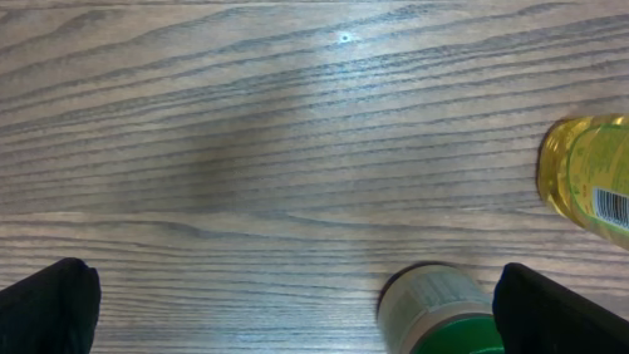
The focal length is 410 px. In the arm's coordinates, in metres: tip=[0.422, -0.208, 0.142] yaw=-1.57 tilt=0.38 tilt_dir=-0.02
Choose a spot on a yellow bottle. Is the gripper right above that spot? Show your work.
Yellow bottle: pixel (613, 171)
Going straight down, the gripper lands at: (286, 176)
Error right in the picture ≈ 0.149 m
Error up in the picture ≈ 0.013 m
Picture right, in the arm's axes = (cos(yaw), sin(yaw)) = (cos(-1.57), sin(-1.57)) = (0.001, -1.000)
Picture up, in the arm's axes = (-sin(yaw), cos(yaw)) = (1.000, 0.001)
Move = error right × picture right + error up × picture up = 0.149 × (0.001, -1.000) + 0.013 × (1.000, 0.001) = (0.013, -0.149) m
Target = tip + move = (0.422, -0.208) + (0.013, -0.149) = (0.435, -0.357) m
Distance to move = √(0.013² + (-0.149)²) = 0.150 m
Lined up (within 0.02 m)? 0.150 ≥ 0.02, so no
